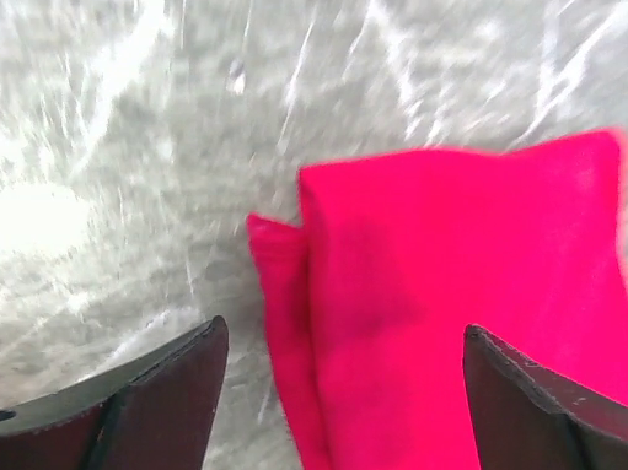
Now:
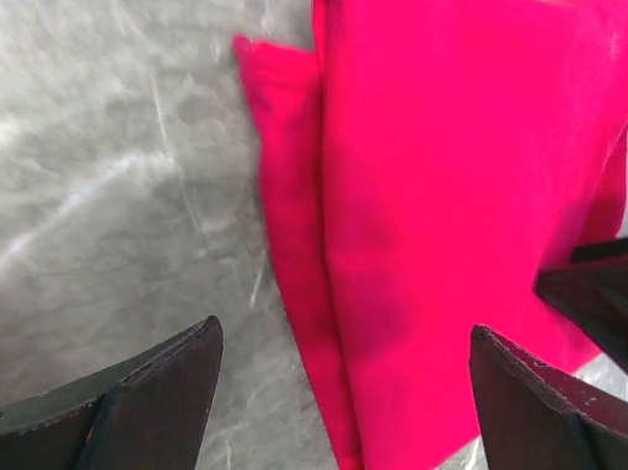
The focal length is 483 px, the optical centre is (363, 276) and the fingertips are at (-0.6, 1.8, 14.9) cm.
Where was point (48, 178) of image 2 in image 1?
[106, 332]
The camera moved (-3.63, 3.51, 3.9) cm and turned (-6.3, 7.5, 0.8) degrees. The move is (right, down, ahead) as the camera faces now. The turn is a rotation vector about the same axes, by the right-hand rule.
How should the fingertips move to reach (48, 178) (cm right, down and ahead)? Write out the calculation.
In image 1: (106, 332)
Lens distortion: small
With the camera's turn undone = (106, 332) rotated by (6.3, -7.5, -0.8) degrees = (21, 285)
Shift in y = 285 − 178 = 107 px
Pixels from centre = 285 − 276 = 9 px
Depth = (focal length × move down − pixels from centre × move ahead) / shift = (483 × 3.51 − 9 × 3.9) / 107 = (1695.33 − 35.1) / 107 = 1660.23 / 107 = 15.5 cm
Right of the camera = (x − centre x) × depth / focal length = (48 − 363) × 15.5 / 483 = -10.1 cm
Down from the camera = (y − centre y) × depth / focal length = (178 − 276) × 15.5 / 483 = -3.1 cm
From the fingertips = (right, down, depth) − fingertips = (-10.1, -3.1, 15.5) − (-0.6, 1.8, 14.9) = (-9.5, -4.9, 0.6) cm
Would closing now pinch that exact spot? no
